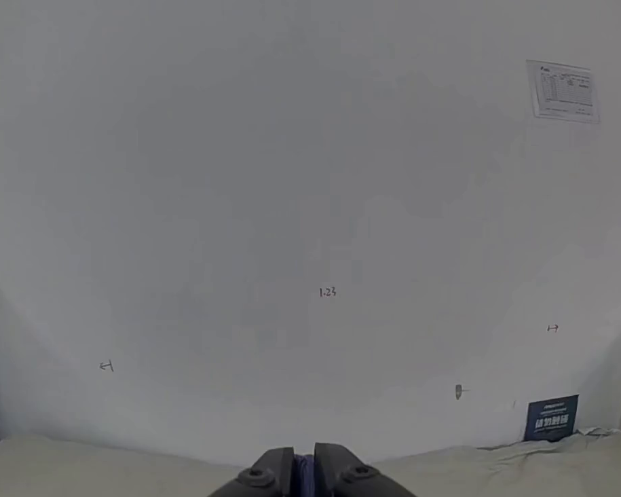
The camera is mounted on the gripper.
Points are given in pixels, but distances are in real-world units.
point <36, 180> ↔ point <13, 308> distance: 16 in
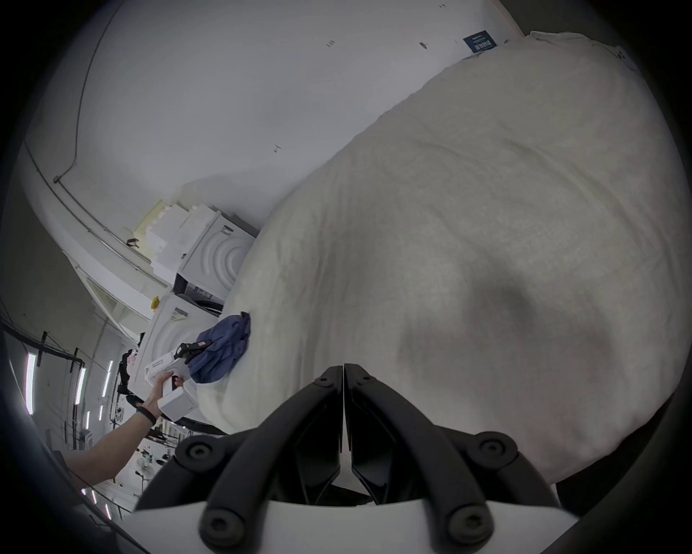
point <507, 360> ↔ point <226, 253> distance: 54 in
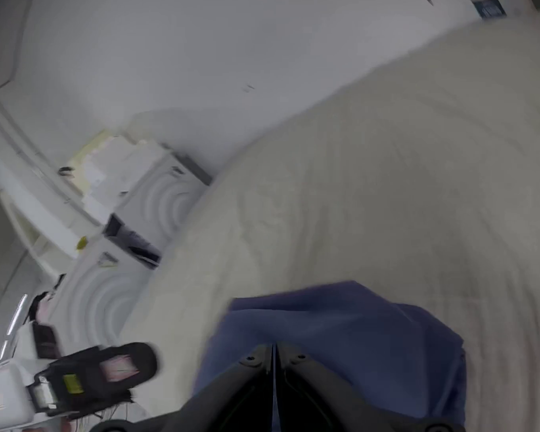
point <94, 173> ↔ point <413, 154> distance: 54 in
